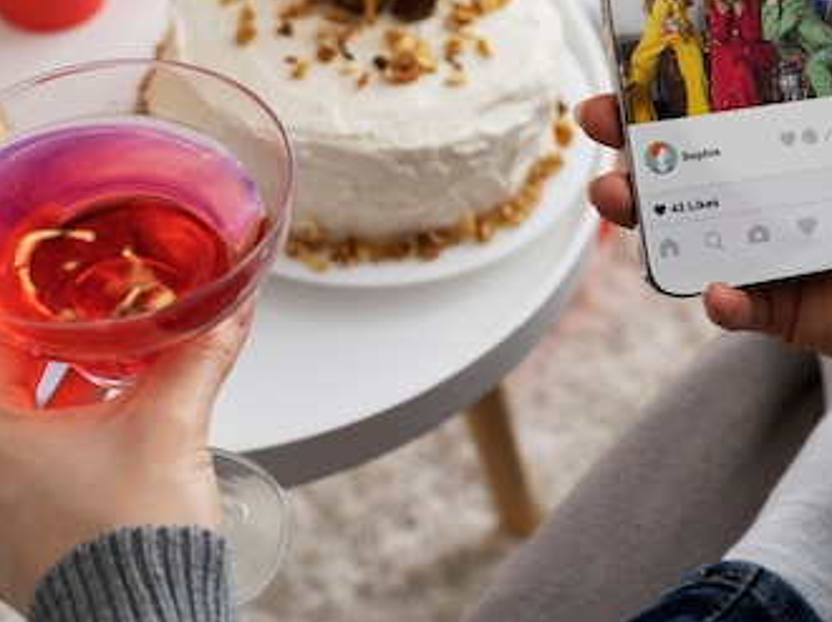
**Question:** distance from camera to the cocktail glass?
**Answer:** That's 32 inches.

**Question:** Find the depth of the smartphone.
**Answer:** Depth: 34 inches.

**Question:** Compute the depth of the birthday cake in camera coordinates.
**Answer:** It's 40 inches away.

